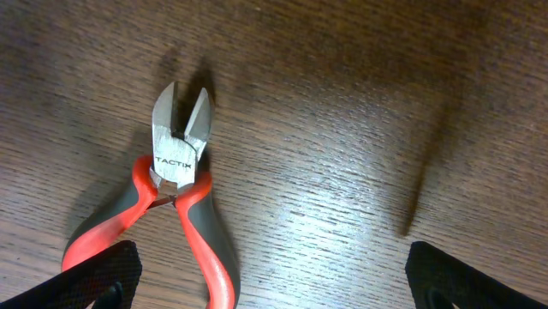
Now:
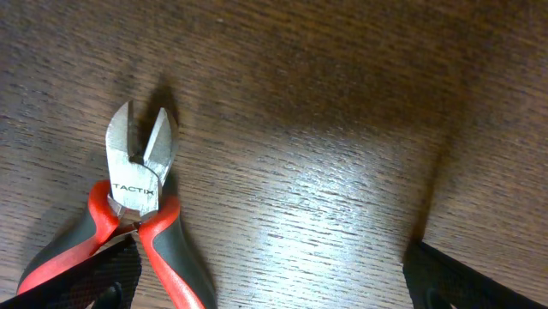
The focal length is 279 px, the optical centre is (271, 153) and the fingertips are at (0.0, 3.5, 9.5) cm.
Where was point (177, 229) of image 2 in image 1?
[209, 203]
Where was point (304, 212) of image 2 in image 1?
[325, 191]
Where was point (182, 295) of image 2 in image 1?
[211, 264]
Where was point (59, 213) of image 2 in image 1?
[102, 186]
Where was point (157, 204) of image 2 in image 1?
[194, 177]
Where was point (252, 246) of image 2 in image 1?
[275, 222]
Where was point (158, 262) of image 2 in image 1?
[192, 231]
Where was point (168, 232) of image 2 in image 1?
[201, 204]
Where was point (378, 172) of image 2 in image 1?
[396, 154]
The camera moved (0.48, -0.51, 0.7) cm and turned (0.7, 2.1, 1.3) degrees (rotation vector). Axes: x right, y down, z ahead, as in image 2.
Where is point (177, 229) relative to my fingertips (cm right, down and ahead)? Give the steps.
Match in image 1: (209, 203)
Lens distortion: small
Corrected for the turn = (209, 203) rotated by (-0.7, -2.1, -1.3) degrees = (199, 209)
Parallax in x = 199 - 177 = 22 px
Pixels from centre = 199 - 271 = -72 px
Depth = (focal length * move right - pixels from centre * move ahead) / parallax = (279 * 0.48 - (-72) * 0.7) / 22 = (133.92 - (-50.4)) / 22 = 184.32 / 22 = 8.4 cm
Right of the camera = (x - centre x) * depth / focal length = (177 - 271) * 8.4 / 279 = -2.8 cm
Down from the camera = (y - centre y) * depth / focal length = (229 - 153) * 8.4 / 279 = 2.3 cm
From the fingertips = (right, down, depth) - fingertips = (-2.8, 2.3, 8.4) - (0.0, 3.5, 9.5) = (-2.8, -1.2, -1.1) cm
Between the fingers? maybe
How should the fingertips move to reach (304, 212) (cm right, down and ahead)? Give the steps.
Match in image 1: (325, 191)
Lens distortion: small
Corrected for the turn = (325, 191) rotated by (-0.7, -2.1, -1.3) degrees = (315, 193)
Parallax in y = 193 - 212 = -19 px
Pixels from centre = 193 - 153 = 40 px
Depth = (focal length * move down - pixels from centre * move ahead) / parallax = (279 * (-0.51) - 40 * 0.7) / (-19) = (-142.29 - 28) / (-19) = -170.29 / (-19) = 9.0 cm
Right of the camera = (x - centre x) * depth / focal length = (304 - 271) * 9.0 / 279 = 1.1 cm
Down from the camera = (y - centre y) * depth / focal length = (212 - 153) * 9.0 / 279 = 1.9 cm
From the fingertips = (right, down, depth) - fingertips = (1.1, 1.9, 9.0) - (0.0, 3.5, 9.5) = (1.1, -1.6, -0.5) cm
Between the fingers? maybe
